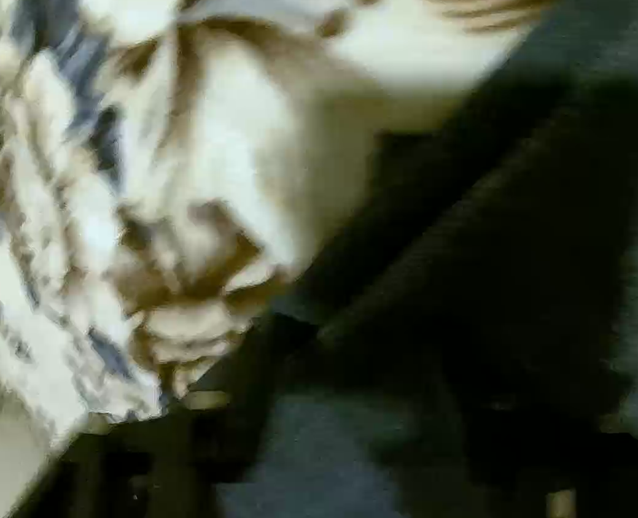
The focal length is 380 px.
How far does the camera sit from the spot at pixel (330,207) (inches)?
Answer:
4.5 in
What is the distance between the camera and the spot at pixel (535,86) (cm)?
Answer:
7.7 cm
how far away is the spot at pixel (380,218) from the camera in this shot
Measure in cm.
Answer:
10.8 cm
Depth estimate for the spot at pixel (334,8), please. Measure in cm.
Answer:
8.5 cm
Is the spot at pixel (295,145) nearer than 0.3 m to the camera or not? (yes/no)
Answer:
yes
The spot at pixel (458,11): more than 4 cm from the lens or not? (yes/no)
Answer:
yes
